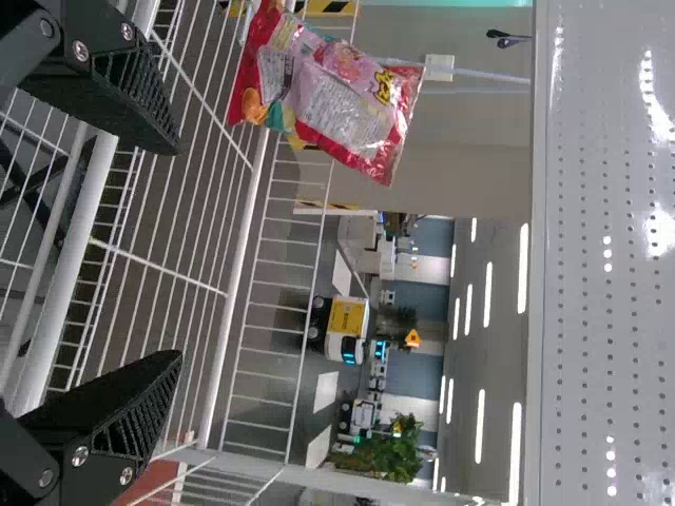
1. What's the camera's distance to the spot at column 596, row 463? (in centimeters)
41.2 centimeters
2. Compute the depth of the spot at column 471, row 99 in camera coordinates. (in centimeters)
164.3 centimeters
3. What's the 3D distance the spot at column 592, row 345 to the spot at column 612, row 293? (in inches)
2.4 inches
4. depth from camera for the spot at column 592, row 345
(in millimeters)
439 millimeters
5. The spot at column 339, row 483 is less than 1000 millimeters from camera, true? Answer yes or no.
Yes
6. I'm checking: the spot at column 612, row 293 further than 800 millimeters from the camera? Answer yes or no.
No
